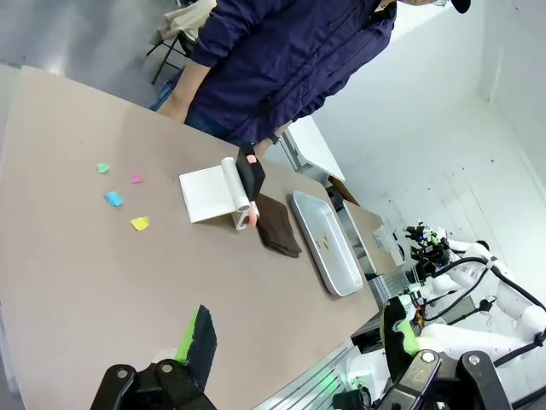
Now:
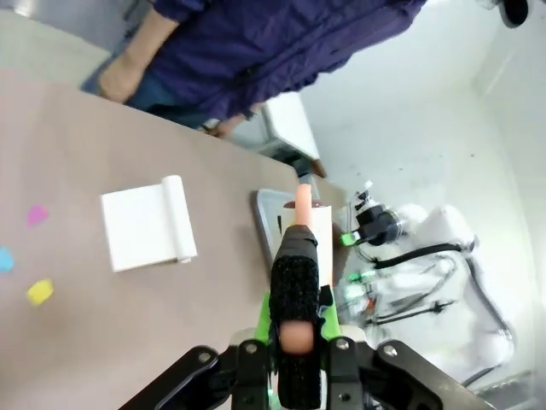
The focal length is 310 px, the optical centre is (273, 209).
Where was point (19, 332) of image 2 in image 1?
[124, 244]
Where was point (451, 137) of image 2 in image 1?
[469, 147]
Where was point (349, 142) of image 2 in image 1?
[375, 172]
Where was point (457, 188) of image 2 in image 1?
[484, 195]
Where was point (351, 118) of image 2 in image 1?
[373, 149]
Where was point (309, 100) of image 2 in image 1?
[330, 136]
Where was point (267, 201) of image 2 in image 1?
[299, 203]
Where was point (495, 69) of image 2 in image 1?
[493, 72]
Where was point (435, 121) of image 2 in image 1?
[451, 136]
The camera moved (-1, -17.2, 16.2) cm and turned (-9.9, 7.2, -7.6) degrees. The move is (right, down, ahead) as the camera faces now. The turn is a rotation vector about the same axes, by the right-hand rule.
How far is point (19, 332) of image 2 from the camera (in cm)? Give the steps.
Same point in image 1: (124, 244)
Lens distortion: too large to triangulate
Depth by eye ≈ 21.4 cm
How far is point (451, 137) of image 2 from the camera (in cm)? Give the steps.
Same point in image 1: (469, 147)
Lens distortion: too large to triangulate
Depth by eye ≈ 316.9 cm
